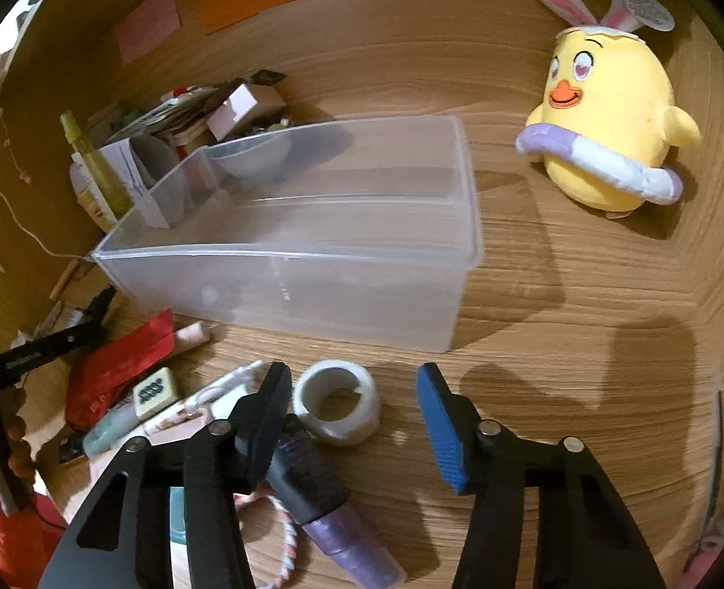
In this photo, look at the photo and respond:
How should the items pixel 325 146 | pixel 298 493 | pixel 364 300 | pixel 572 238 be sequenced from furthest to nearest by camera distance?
pixel 325 146 > pixel 572 238 > pixel 364 300 > pixel 298 493

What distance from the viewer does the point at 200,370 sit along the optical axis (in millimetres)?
171

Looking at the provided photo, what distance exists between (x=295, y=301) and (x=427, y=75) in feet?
0.967

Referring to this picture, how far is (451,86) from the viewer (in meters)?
0.265

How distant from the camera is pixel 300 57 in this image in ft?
0.876

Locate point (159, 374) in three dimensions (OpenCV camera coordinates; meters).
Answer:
(-0.129, 0.051, 0.153)

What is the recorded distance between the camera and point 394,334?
0.149 m

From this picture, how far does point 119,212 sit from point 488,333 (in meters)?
0.432

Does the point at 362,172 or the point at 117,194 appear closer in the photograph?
the point at 362,172

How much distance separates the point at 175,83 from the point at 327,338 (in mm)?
443

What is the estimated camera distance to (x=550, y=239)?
196 millimetres

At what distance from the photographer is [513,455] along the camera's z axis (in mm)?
63

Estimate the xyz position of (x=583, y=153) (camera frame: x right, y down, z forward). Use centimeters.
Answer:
(15.2, -9.6, 14.4)

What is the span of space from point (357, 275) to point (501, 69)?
307 millimetres

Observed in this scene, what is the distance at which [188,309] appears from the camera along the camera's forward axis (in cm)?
19.4

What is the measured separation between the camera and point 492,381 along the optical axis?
13.9 centimetres

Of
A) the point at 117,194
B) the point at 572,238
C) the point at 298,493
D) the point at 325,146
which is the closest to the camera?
the point at 298,493

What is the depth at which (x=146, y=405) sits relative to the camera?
140 mm

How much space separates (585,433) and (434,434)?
0.095m

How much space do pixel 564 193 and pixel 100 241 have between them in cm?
64.3

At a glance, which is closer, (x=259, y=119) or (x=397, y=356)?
(x=397, y=356)

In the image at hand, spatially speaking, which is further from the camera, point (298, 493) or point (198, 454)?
point (298, 493)

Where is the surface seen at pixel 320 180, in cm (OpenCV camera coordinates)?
(-3.8, -10.6, 26.3)
